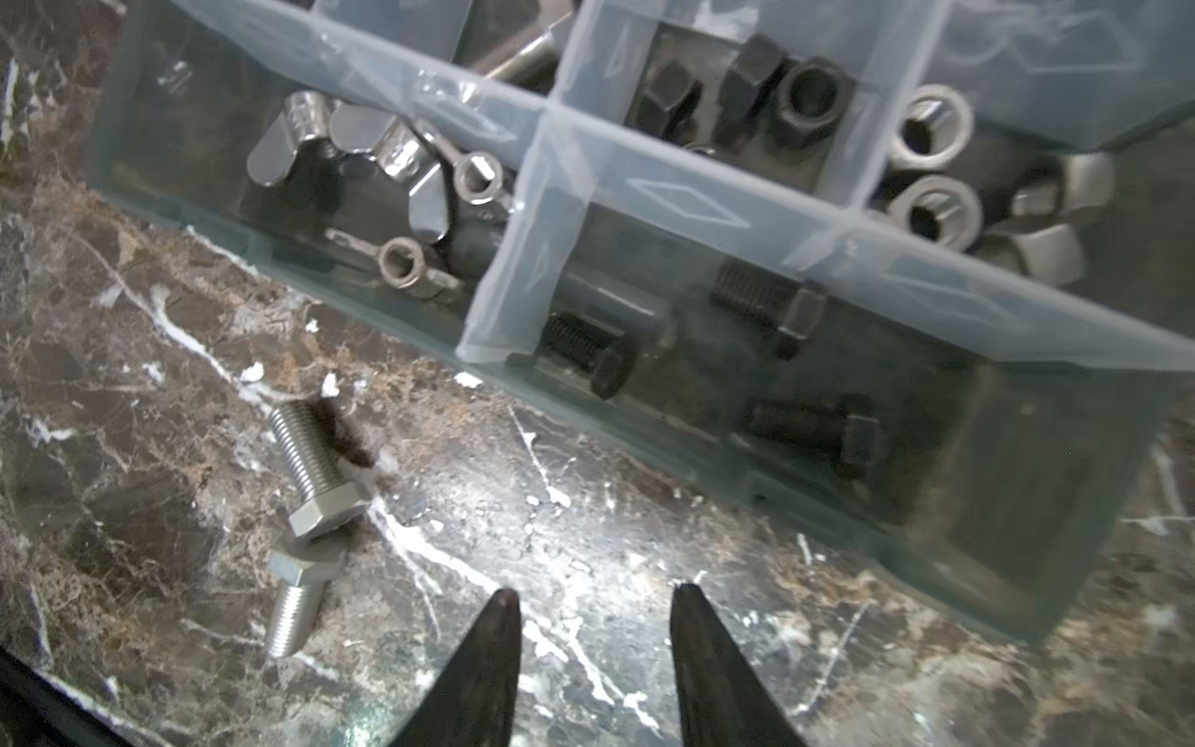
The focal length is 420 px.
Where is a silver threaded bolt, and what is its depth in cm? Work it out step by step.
Location: (292, 418)
Edges: (285, 403), (324, 491)
Apparent span = √((324 - 285)² + (491 - 403)²) = 96 px
Physical span ≈ 3.8 cm
Distance = focal length × physical span / apparent span = 420 × 3.8 / 96 = 16.6 cm
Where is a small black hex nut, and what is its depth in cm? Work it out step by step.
Location: (815, 86)
Edges: (777, 90), (839, 121)
Apparent span = √((839 - 777)² + (121 - 90)²) = 69 px
Physical span ≈ 2.2 cm
Distance = focal length × physical span / apparent span = 420 × 2.2 / 69 = 13.4 cm
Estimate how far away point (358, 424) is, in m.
0.176
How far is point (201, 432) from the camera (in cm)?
19.0
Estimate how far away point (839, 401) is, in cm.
13.0
